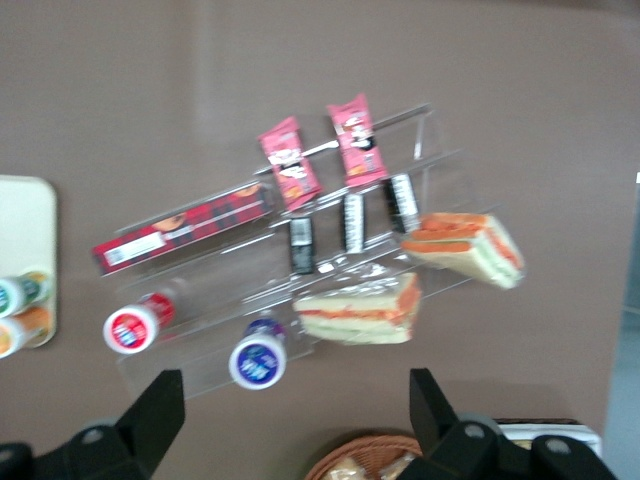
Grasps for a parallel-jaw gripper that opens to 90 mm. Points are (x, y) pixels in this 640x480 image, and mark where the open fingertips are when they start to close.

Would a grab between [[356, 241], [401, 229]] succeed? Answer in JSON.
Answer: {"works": false, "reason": "finger_hits_object"}

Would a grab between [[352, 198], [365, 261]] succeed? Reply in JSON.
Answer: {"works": false, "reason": "finger_hits_object"}

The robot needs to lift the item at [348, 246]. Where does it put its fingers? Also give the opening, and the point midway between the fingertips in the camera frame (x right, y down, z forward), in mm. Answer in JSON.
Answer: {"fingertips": [[331, 222], [371, 221]], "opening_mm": 52, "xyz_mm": [36, -24, 508]}

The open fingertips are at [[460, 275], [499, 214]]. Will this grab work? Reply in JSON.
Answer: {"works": true}

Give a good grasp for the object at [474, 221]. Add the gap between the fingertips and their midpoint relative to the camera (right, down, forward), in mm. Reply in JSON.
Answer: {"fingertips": [[448, 270], [493, 211]], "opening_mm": 77, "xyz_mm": [154, 1, 403]}

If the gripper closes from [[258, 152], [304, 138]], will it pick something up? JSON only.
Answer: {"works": true}

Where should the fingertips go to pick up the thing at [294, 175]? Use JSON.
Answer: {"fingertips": [[257, 160], [310, 134]]}

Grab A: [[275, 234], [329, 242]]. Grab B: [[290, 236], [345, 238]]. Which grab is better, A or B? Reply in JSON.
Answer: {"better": "A", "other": "blocked"}

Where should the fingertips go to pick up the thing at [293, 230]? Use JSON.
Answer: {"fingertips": [[282, 243], [322, 243]]}

